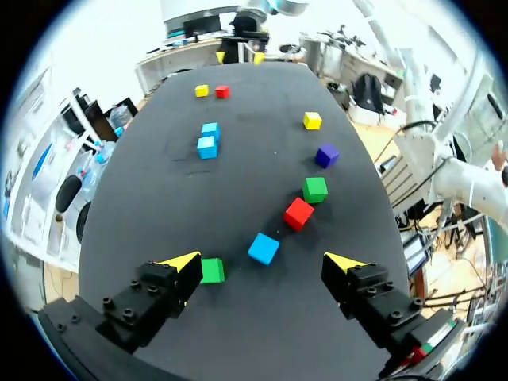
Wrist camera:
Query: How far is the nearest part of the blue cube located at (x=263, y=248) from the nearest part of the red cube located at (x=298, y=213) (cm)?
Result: 3.7
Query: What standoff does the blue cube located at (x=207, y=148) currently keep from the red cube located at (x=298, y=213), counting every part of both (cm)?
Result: 16.8
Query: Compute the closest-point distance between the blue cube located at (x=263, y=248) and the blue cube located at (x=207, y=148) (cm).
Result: 17.2
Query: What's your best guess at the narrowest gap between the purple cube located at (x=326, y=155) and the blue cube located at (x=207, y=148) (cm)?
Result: 18.3
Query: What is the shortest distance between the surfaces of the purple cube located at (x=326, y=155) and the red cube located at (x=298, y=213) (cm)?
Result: 9.9
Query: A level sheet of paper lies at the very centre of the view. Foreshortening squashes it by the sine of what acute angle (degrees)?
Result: 59
